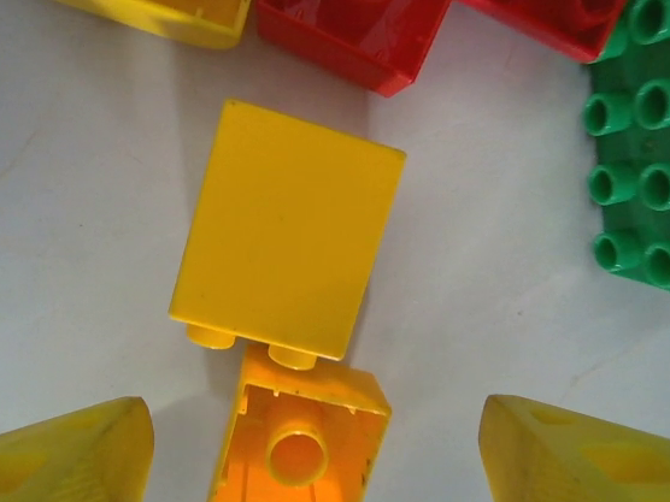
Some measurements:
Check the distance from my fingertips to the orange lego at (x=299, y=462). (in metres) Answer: The orange lego at (x=299, y=462) is 0.014 metres away.
